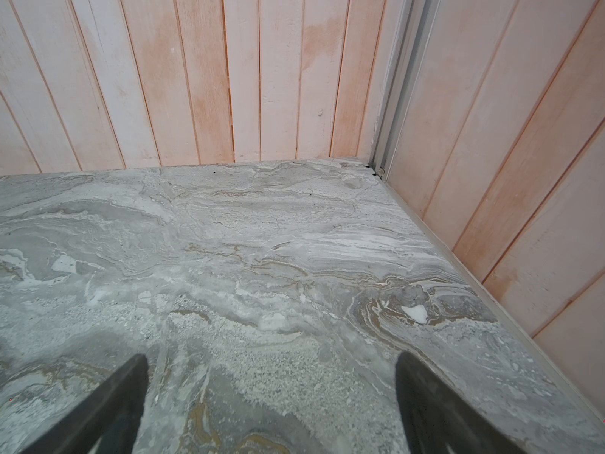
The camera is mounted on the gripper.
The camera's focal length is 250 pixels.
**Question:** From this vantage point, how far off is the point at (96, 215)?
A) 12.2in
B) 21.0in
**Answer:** A)

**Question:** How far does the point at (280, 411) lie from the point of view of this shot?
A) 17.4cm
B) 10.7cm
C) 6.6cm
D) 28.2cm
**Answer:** A)

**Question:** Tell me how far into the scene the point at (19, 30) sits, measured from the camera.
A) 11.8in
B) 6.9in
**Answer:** A)

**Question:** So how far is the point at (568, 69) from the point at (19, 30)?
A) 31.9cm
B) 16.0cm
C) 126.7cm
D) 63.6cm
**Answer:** D)

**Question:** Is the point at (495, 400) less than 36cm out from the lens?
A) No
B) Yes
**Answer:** B)

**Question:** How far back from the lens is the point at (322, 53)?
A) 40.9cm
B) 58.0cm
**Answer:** A)

